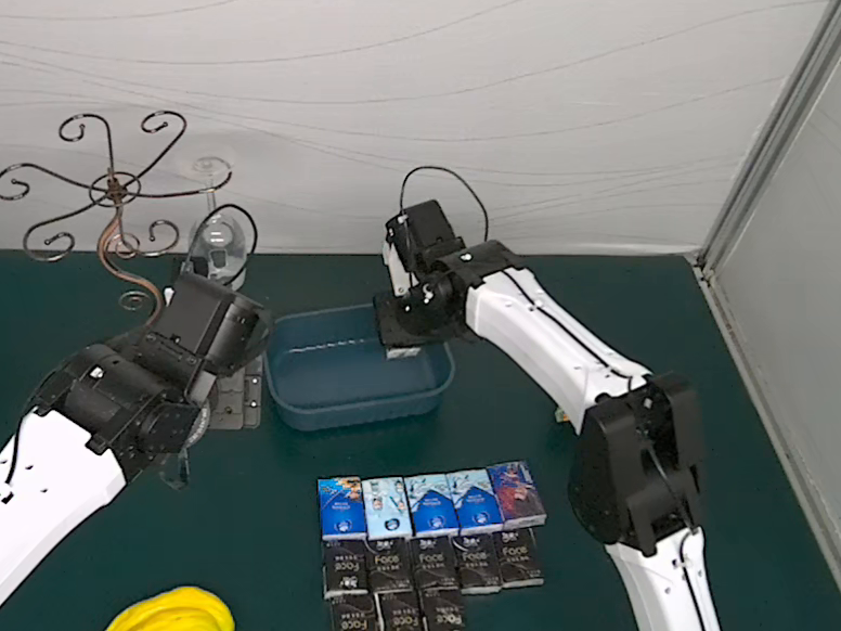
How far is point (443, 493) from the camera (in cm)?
95.5
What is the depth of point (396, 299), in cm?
93.9
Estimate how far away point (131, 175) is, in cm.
87.8
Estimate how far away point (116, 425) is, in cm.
48.7
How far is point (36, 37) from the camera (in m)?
0.99
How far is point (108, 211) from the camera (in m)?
0.86
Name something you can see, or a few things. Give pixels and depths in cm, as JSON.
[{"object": "dark blue tissue pack", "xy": [340, 499], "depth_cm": 94.4}, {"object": "white blue tissue pack", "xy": [390, 515], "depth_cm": 93.2}, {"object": "black tissue pack on edge", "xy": [354, 619], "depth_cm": 85.6}, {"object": "black tissue pack top", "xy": [520, 561], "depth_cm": 90.5}, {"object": "tilted black Face pack", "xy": [402, 614], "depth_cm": 86.3}, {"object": "red blue tissue pack", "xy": [514, 481], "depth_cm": 95.9}]
